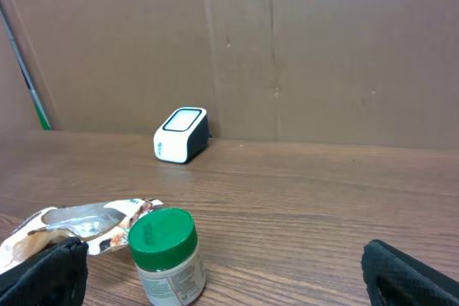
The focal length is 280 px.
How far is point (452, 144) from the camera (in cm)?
52.3
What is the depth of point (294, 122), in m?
0.621
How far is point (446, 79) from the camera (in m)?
0.482
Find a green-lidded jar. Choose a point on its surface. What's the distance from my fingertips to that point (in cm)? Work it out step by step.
Where the fingertips would meet: pixel (230, 253), depth ≈ 9.5 cm
Green-lidded jar: pixel (162, 236), depth ≈ 26.3 cm
Ahead = object depth - fingertip depth = 26.3 - 9.5 = 16.8 cm
Right of the fingertips ≈ -6.5 cm
Down from the fingertips ≈ 4.6 cm
Straight-line distance = √(ahead² + right² + down²) = √(16.8² + (-6.5)² + 4.6²) = 18.6 cm
